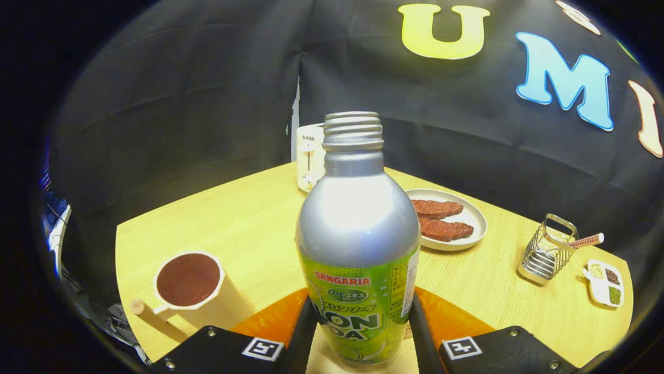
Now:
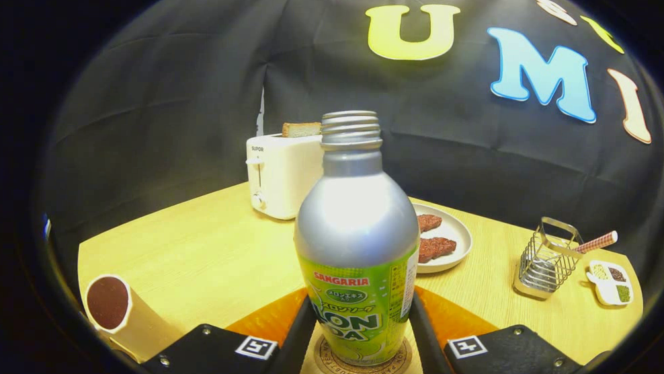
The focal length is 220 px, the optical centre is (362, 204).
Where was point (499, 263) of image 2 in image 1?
[507, 249]
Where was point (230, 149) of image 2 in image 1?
[269, 133]
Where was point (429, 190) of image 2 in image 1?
[455, 179]
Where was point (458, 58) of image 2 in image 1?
[487, 59]
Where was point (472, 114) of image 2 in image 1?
[497, 113]
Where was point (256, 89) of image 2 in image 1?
[292, 77]
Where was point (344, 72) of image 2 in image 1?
[379, 65]
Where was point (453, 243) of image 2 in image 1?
[471, 228]
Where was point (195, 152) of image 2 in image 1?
[233, 136]
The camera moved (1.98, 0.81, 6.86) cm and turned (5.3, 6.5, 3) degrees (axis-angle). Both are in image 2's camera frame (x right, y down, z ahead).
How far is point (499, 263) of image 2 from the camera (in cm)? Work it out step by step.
Match in image 1: (507, 249)
Lens distortion: too large to triangulate
Estimated depth ≈ 28.8 cm
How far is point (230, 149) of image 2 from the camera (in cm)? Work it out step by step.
Match in image 1: (269, 133)
Lens distortion: too large to triangulate
Estimated depth ≈ 83.4 cm
